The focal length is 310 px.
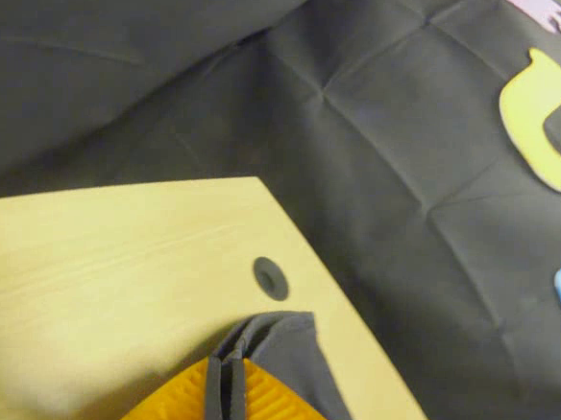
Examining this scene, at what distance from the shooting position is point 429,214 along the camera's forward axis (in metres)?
0.602

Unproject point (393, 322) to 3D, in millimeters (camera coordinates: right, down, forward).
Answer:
(263, 273, 612)

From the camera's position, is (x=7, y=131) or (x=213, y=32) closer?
(x=7, y=131)

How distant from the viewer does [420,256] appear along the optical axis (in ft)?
1.979

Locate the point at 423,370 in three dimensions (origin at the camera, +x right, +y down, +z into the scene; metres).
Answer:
(0.353, 0.399, 0.565)

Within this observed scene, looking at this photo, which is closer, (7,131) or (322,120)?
(7,131)

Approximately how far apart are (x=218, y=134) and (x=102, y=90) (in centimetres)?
35.6

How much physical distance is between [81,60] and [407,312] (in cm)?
92.0

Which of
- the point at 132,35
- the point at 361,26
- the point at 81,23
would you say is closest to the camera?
the point at 81,23

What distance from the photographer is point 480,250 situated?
546 millimetres

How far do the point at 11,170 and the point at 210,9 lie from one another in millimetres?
678

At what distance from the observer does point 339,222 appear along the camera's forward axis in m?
0.688

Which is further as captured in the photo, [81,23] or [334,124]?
[334,124]

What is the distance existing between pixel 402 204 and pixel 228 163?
0.470 metres

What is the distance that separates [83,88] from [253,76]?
1.526 ft

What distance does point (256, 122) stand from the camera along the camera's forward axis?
0.798 meters

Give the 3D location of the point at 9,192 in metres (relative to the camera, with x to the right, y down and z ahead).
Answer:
(-0.737, -0.081, 0.605)

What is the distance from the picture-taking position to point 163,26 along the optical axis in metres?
0.541

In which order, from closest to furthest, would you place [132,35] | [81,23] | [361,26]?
[81,23] < [132,35] < [361,26]

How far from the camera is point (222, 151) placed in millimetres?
838

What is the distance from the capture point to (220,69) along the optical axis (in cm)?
85.9

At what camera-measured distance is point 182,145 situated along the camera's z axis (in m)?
0.898

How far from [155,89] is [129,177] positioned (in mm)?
412
